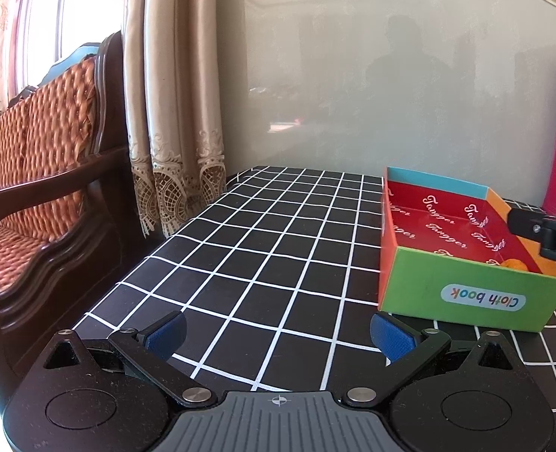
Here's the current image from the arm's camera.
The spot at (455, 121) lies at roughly nineteen inches from the camera.
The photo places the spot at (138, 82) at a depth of nineteen inches.
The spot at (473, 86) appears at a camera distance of seventeen inches.
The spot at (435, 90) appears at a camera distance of eighteen inches.
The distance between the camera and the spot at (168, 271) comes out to ten inches.
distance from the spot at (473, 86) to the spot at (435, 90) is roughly four inches
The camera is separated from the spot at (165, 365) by three inches.
